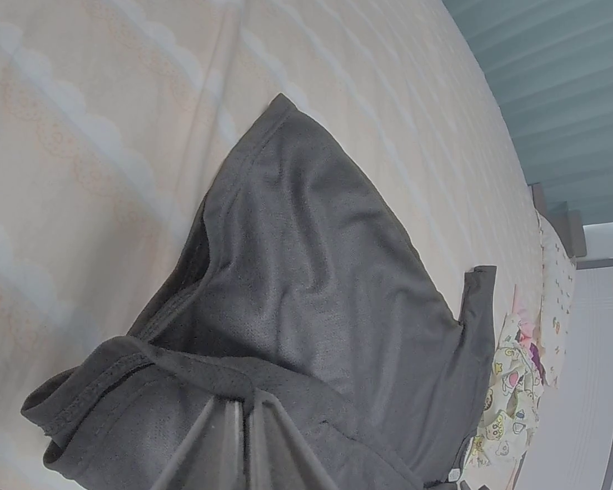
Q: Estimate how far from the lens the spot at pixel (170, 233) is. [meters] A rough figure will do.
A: 0.14 m.
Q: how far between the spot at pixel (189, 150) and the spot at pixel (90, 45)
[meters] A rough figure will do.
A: 0.09 m.
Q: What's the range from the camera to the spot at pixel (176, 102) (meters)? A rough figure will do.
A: 0.15 m.
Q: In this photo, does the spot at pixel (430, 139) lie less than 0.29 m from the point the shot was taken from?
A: No.
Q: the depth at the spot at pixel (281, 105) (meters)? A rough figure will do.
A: 0.20 m.
